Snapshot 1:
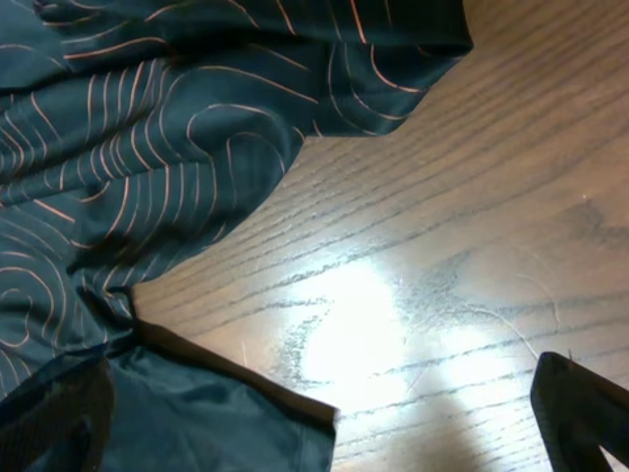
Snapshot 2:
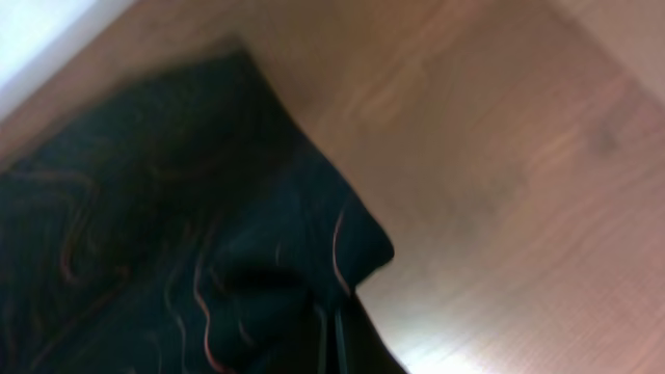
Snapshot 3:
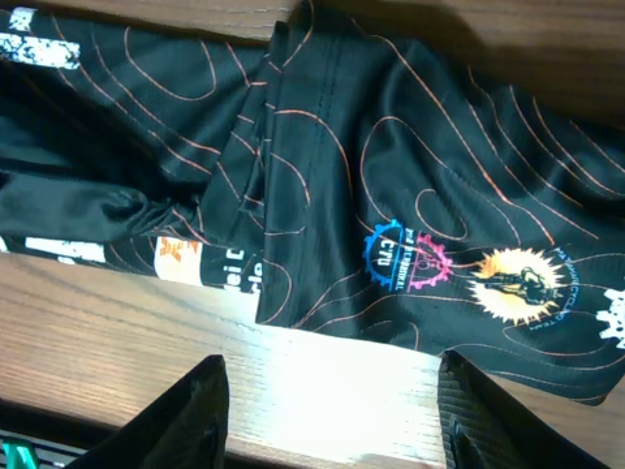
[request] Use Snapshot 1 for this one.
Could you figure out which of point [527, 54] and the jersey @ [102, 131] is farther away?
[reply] the jersey @ [102, 131]
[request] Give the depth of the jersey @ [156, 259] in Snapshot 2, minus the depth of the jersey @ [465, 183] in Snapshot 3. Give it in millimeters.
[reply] 260 mm
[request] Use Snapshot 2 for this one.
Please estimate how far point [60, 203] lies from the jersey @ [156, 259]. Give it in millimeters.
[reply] 139 mm
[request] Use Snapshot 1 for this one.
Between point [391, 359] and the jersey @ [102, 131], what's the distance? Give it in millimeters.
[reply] 190 mm
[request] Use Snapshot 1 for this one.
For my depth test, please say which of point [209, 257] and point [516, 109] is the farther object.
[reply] point [209, 257]
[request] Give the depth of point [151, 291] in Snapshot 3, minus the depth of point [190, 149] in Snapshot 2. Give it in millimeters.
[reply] -150 mm
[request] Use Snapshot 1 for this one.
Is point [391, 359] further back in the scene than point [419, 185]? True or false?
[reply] true
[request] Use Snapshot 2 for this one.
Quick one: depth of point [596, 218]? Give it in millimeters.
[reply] 388 mm
